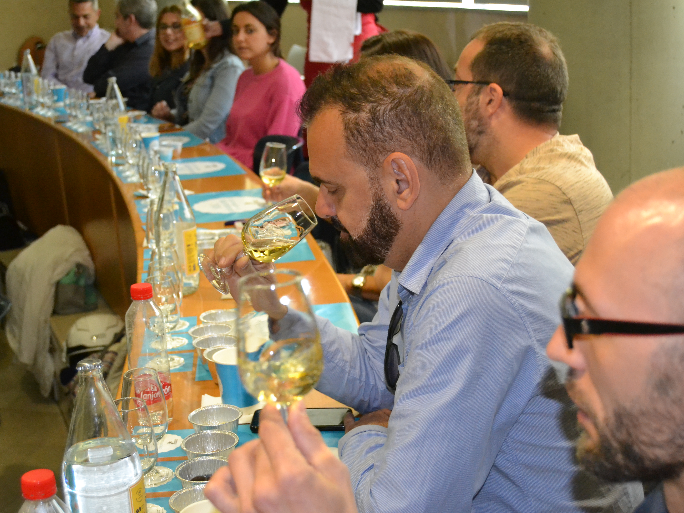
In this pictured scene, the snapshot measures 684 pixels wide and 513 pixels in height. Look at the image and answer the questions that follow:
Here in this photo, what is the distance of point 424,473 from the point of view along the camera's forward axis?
1.06 metres

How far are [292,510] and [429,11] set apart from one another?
752 cm

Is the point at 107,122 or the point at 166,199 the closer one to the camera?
the point at 166,199

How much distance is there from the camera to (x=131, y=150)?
142 inches

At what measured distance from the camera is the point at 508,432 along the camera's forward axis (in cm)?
124

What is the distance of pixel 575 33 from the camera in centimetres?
390

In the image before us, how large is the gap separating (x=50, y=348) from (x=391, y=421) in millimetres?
3059

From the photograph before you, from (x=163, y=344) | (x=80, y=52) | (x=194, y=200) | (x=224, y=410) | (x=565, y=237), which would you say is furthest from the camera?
(x=80, y=52)

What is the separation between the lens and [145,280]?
207 centimetres

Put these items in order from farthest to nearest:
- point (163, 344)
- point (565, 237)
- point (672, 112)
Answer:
point (672, 112) → point (565, 237) → point (163, 344)

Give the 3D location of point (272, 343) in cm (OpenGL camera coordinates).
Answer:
(-8, -11, -90)

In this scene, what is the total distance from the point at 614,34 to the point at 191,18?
2.48m

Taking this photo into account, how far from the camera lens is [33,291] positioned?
12.0 ft

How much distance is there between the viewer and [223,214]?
2888mm

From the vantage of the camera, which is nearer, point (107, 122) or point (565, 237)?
point (565, 237)

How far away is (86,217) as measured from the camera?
4.15 m

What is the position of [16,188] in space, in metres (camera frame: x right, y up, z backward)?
(-2.48, 0.52, -5.57)

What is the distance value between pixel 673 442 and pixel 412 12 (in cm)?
746

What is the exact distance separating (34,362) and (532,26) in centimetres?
290

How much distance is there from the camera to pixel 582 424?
3.16 feet

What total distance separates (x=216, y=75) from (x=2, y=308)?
2.88 meters

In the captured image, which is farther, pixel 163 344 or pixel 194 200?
pixel 194 200

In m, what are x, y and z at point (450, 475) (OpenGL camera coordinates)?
(0.16, -0.32, -1.08)
